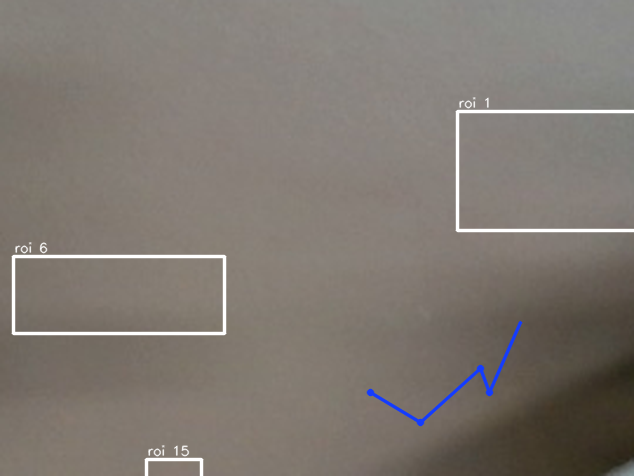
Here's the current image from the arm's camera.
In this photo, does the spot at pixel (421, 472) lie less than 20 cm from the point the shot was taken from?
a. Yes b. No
b
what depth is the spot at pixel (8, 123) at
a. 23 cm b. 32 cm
b
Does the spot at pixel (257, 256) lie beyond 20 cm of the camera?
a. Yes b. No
a
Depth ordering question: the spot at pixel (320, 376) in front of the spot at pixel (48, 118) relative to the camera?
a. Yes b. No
b
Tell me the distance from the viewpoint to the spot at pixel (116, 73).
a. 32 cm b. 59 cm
a
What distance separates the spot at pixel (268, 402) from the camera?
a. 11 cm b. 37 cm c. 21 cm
b
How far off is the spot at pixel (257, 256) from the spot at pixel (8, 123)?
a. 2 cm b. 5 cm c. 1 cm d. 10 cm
d
